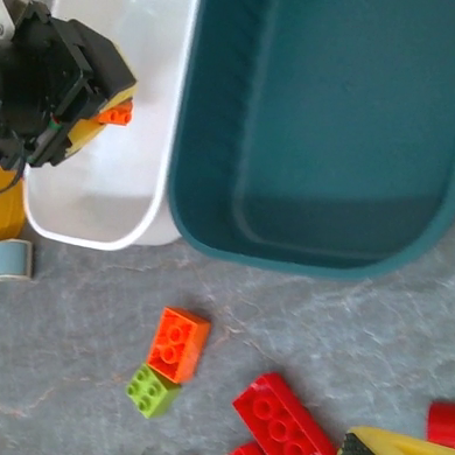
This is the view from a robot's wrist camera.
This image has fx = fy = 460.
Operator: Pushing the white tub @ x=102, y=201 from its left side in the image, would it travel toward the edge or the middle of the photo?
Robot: the middle
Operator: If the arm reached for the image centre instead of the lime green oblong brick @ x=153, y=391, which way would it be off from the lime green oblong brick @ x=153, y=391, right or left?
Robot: right
